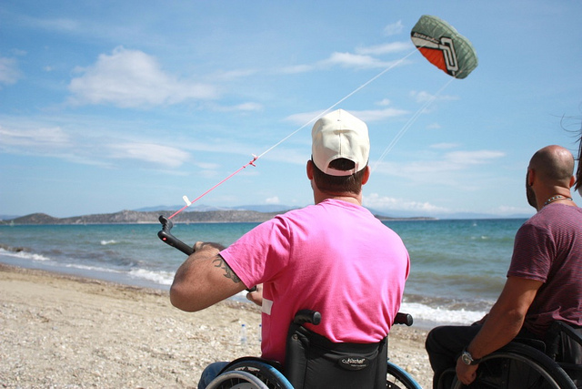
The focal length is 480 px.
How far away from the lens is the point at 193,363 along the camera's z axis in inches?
179

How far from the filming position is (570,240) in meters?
2.08

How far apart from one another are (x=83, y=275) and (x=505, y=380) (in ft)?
45.3

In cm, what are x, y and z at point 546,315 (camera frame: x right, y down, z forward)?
(112, 53, 211)

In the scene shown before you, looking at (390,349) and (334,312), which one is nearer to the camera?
(334,312)

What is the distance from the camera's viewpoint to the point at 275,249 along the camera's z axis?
1.51 m

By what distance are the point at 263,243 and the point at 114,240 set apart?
37.7 m

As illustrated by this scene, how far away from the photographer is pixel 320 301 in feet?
5.17

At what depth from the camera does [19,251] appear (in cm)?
2327

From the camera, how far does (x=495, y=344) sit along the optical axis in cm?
214

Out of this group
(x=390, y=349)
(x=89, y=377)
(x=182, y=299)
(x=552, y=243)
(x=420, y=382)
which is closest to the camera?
(x=182, y=299)

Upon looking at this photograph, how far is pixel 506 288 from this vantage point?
215 cm

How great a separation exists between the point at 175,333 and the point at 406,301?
561cm

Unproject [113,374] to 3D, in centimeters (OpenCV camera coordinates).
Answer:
(-146, 148, 395)

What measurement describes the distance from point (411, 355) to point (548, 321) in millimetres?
3753

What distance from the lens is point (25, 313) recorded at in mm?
6402

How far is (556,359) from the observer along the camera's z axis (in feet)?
6.74

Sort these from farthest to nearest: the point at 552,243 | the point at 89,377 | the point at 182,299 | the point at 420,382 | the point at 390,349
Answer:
the point at 390,349, the point at 420,382, the point at 89,377, the point at 552,243, the point at 182,299

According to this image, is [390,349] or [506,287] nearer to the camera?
[506,287]

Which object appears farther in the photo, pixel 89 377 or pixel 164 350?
pixel 164 350

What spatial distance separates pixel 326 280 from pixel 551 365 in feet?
3.57

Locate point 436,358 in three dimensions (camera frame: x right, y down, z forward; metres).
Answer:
(0.77, 0.86, 2.54)

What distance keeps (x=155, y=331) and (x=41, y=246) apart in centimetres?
2459
